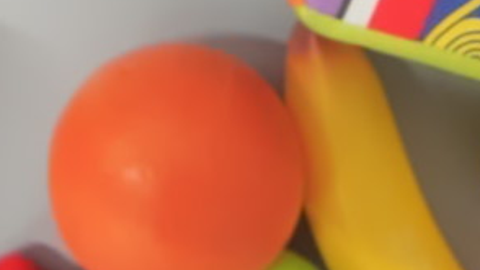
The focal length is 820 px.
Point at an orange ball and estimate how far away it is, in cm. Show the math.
Position in the image: (177, 167)
Opposite edges: (49, 174), (304, 174)
Size in pixels = 304 - 49 = 255 px
Real size ≈ 6.8 cm
Distance = focal length · real size / size in pixels = 820 · 6.8 / 255 = 21.9 cm
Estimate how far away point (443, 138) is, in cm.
26.9
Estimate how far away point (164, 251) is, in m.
0.204
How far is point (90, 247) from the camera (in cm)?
21.0
